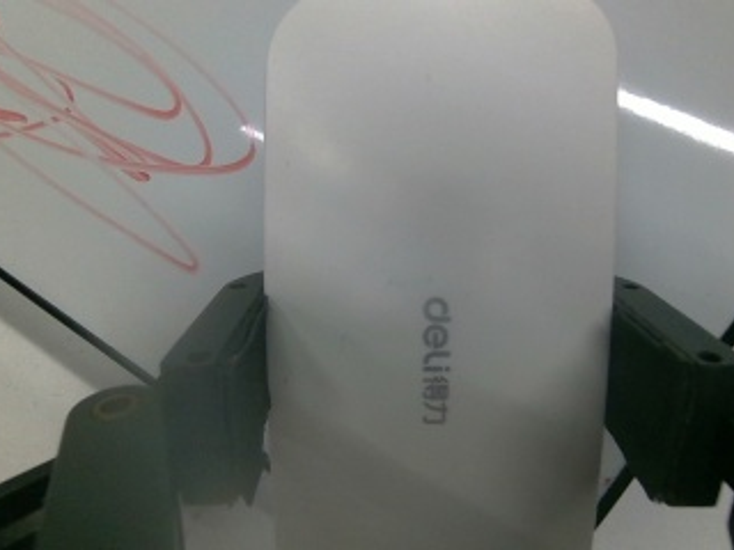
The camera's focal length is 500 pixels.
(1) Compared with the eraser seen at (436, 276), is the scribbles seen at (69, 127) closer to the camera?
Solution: no
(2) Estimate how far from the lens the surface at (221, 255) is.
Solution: 13.1cm
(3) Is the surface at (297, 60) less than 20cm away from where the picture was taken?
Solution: yes
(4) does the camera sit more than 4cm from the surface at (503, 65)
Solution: yes
